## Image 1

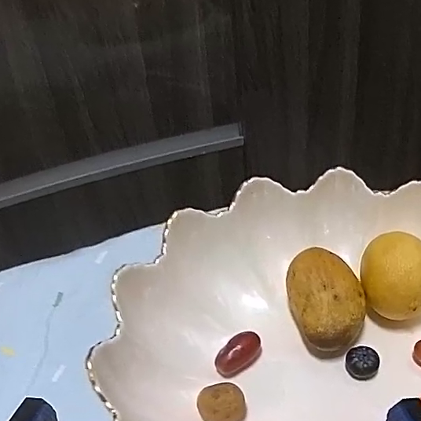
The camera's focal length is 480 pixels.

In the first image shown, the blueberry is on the right.
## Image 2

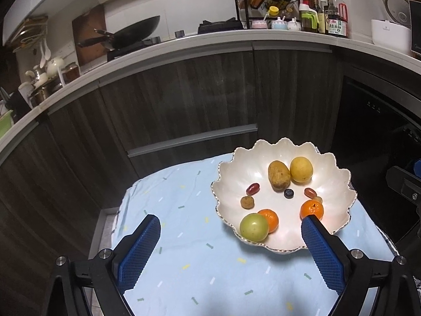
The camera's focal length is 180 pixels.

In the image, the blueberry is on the right.
